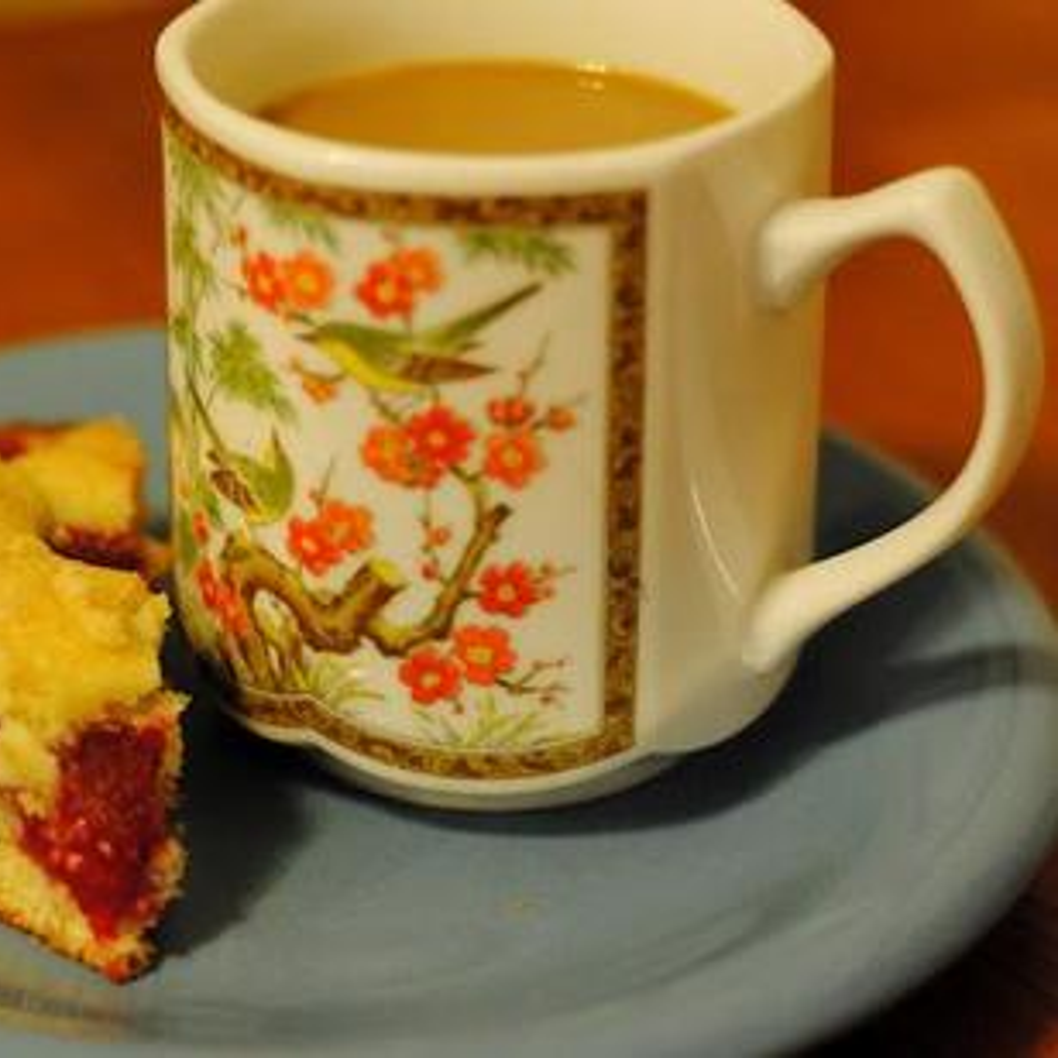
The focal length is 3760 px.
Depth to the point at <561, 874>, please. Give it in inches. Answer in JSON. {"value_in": 19.1}
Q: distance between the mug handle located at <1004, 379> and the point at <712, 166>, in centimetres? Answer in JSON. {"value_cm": 4.6}
